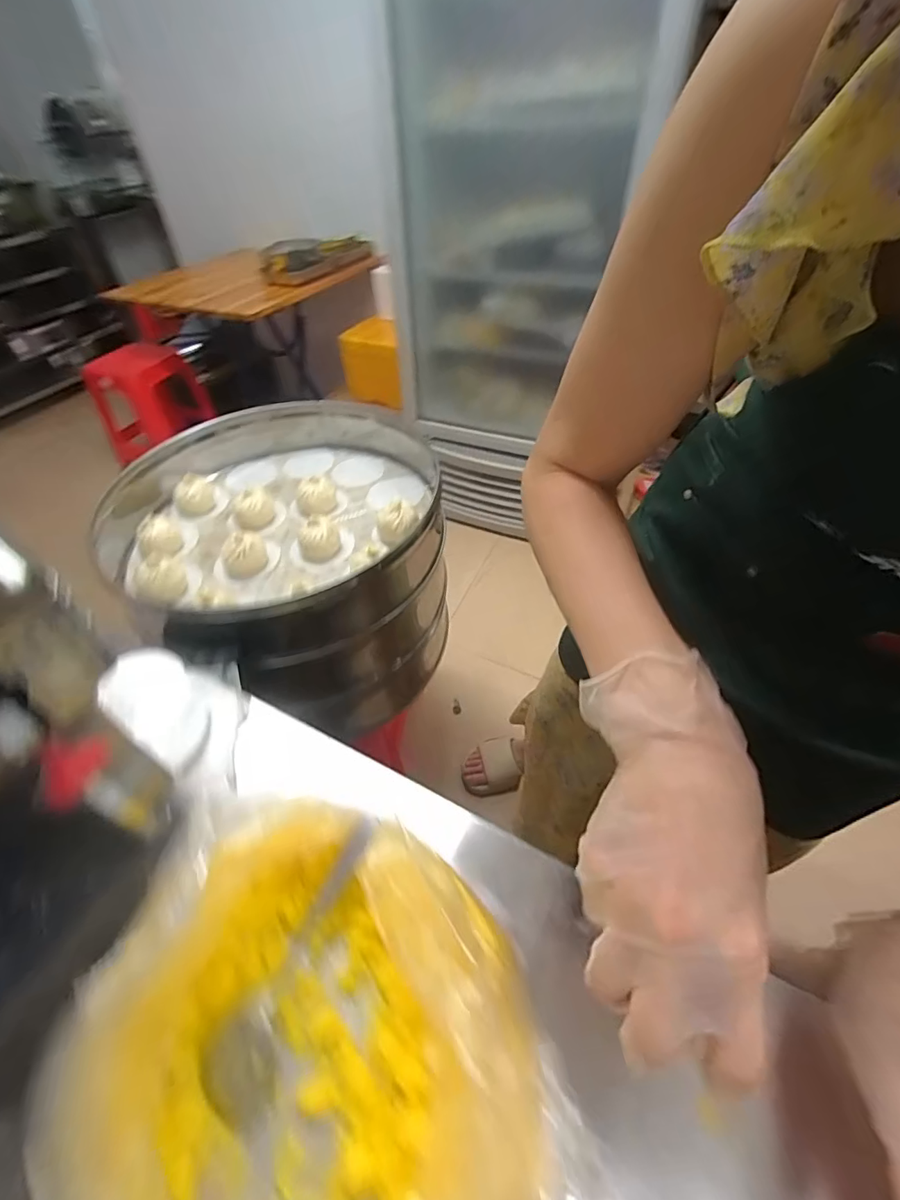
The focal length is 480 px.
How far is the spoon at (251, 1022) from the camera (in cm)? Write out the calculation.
Opposite edges: (359, 817), (241, 1132)
Physical size parallel to the image plane: about 22.0 cm
Size in the image = sqrt((359 - 241)^2 + (1132 - 817)^2) = 336 px
Depth = focal length * physical size / size in the image = 480 * 22.0 / 336 = 31.4 cm
